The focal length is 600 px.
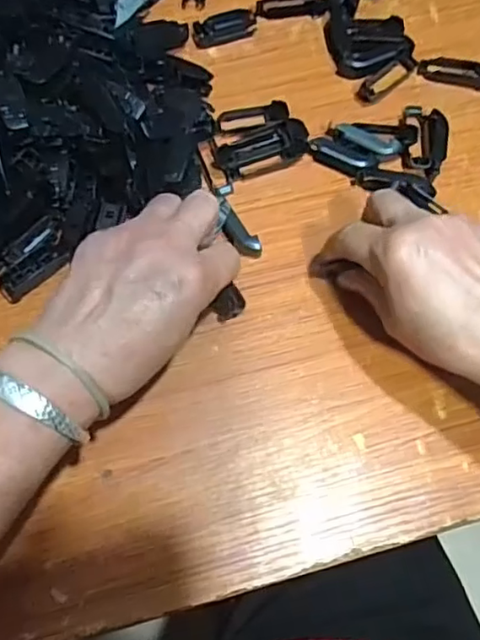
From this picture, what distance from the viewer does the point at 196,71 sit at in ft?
1.466

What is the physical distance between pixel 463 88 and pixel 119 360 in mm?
353

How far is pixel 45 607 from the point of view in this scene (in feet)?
1.100

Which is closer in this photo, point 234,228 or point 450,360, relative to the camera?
point 450,360

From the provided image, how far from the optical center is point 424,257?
1.045 ft

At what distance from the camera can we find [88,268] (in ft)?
1.025

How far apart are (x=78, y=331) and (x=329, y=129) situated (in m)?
0.254

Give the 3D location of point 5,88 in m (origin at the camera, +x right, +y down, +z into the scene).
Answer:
(-0.147, -0.145, 0.375)

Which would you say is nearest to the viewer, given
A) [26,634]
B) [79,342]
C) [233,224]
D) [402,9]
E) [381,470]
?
[79,342]

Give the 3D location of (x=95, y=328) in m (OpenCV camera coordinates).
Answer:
(-0.073, 0.005, 0.300)

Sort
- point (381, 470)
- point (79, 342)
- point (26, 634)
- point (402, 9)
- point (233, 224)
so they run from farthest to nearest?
1. point (402, 9)
2. point (233, 224)
3. point (381, 470)
4. point (26, 634)
5. point (79, 342)

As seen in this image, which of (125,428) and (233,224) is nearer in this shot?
(125,428)

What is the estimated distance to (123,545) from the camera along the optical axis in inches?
13.78

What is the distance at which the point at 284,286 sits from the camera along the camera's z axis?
16.19 inches

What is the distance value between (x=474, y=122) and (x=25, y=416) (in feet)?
1.273

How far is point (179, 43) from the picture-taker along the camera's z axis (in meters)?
0.464

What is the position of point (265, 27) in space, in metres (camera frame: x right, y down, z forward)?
(0.020, -0.234, 0.483)

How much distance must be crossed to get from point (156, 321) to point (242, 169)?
174 millimetres

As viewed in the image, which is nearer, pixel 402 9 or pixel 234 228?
pixel 234 228

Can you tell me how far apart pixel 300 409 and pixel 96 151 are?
220 millimetres

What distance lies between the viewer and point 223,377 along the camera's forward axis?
387 millimetres

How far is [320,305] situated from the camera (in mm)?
408

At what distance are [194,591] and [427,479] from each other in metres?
0.156
